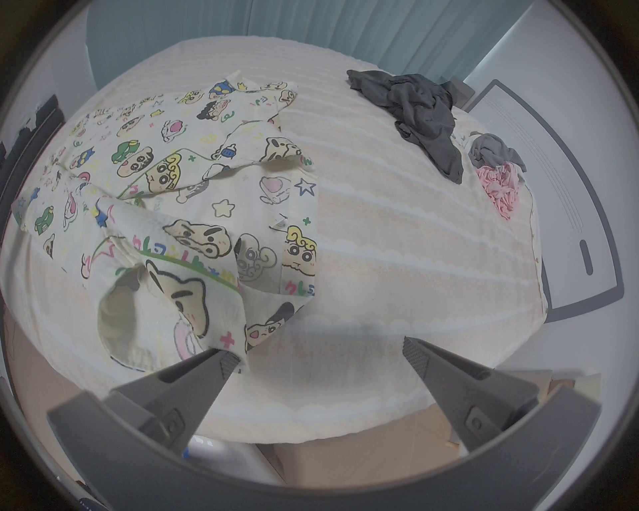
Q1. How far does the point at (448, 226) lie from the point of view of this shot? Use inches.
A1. 9.6 in

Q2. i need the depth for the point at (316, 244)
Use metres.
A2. 0.163 m

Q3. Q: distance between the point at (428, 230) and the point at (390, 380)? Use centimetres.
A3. 20.1 cm

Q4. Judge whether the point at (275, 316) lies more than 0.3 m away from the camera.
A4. no

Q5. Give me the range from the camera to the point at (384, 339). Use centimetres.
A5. 15.1 cm

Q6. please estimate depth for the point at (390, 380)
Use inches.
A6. 5.5 in

